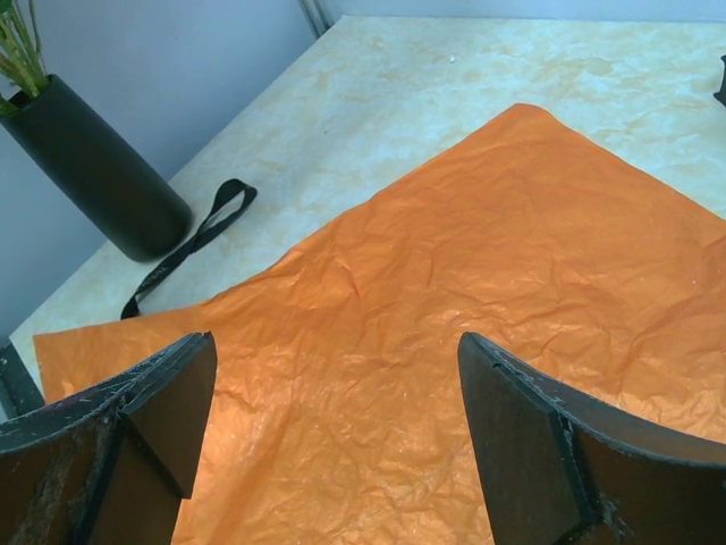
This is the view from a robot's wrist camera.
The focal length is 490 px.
(1) Do you have the black vase in sight?
Solution: Yes.
